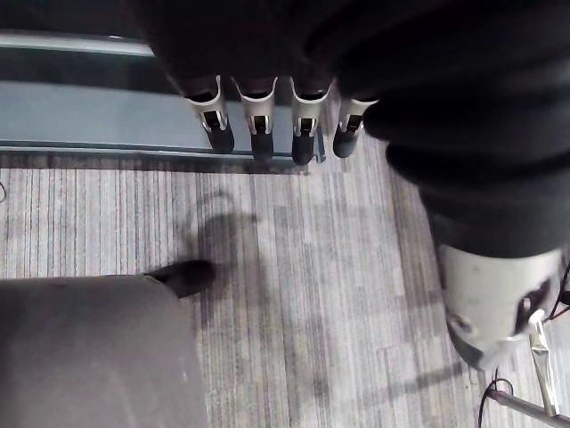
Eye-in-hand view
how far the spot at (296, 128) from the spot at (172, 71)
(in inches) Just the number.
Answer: 3
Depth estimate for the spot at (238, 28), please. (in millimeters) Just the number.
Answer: 65
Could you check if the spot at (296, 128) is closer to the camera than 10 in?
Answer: yes
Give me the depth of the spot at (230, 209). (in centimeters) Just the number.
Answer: 65
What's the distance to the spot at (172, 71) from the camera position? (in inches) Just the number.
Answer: 3
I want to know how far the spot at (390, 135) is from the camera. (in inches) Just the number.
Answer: 3
